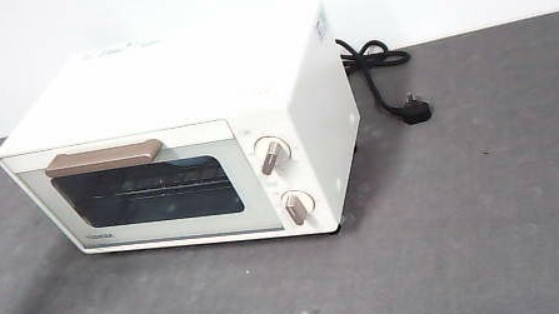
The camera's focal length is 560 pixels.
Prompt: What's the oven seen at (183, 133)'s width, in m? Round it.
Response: 0.25 meters

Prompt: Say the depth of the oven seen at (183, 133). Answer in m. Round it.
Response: 0.56 meters

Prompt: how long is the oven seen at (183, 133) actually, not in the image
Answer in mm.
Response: 425 millimeters

